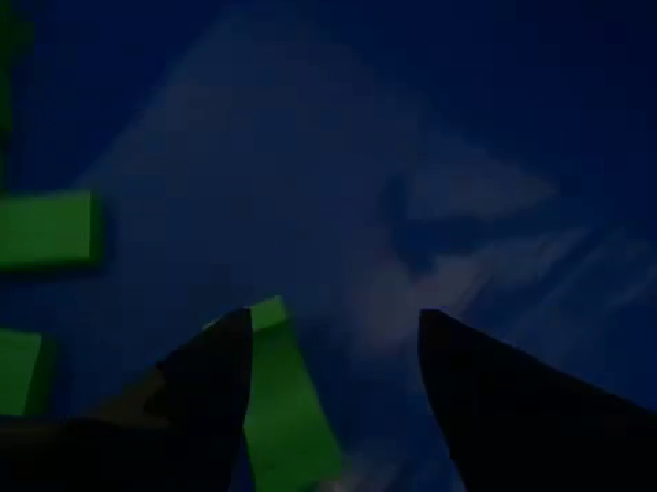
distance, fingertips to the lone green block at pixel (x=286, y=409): 6 cm
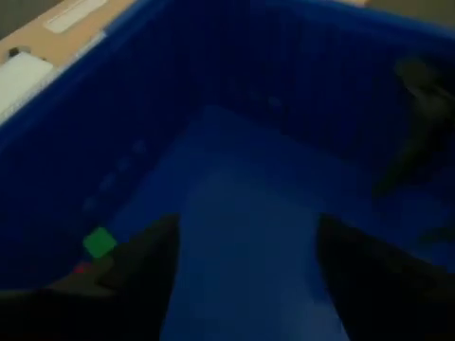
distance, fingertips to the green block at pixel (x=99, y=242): 31 cm
